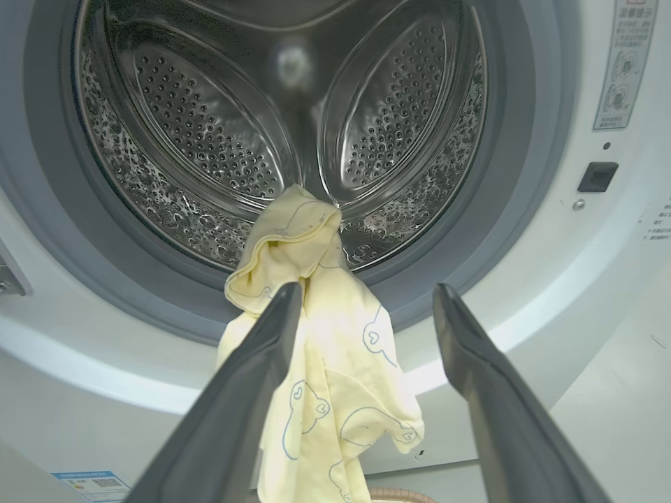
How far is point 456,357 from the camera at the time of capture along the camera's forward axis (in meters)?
0.079

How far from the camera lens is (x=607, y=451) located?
507mm

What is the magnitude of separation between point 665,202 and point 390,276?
21.4 cm

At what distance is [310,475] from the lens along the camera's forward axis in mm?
339

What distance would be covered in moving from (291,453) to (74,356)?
18.4 centimetres

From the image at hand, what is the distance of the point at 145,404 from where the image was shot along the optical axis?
1.006 feet

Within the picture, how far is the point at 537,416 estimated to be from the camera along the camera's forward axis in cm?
5.8

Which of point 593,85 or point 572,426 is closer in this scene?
point 593,85

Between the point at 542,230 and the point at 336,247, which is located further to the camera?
the point at 336,247

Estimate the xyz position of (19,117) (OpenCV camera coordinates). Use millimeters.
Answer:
(-149, -63, 166)

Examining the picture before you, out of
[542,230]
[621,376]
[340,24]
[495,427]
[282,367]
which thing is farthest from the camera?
[621,376]

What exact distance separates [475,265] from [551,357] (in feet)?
0.539

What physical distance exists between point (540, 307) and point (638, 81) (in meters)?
0.186

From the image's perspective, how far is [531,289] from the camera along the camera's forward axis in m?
0.283

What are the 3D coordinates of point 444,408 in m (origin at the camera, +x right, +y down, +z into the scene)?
(0.122, 0.176, 0.376)

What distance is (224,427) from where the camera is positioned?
66 millimetres

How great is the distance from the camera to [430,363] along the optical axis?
13.28 inches

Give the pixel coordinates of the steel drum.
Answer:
[211,140]
